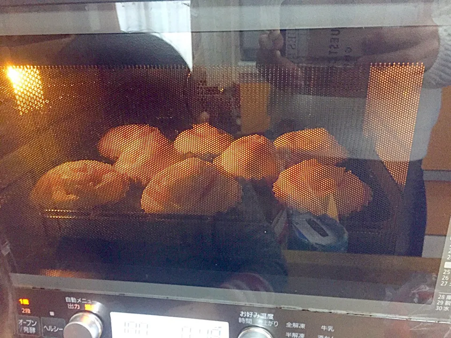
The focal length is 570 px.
measured distance the baked bread roll at (190, 190) to the bread roll at (321, 188):
0.126 m
depth reading for the bread roll at (321, 188):
0.542 m
depth of the baked bread roll at (190, 190):
0.564 m
depth reading for pixel (144, 282):
0.590 m
pixel (1, 80) depth estimate:
0.543 m
the golden brown bread roll at (79, 186) distance to camera:
0.579 m
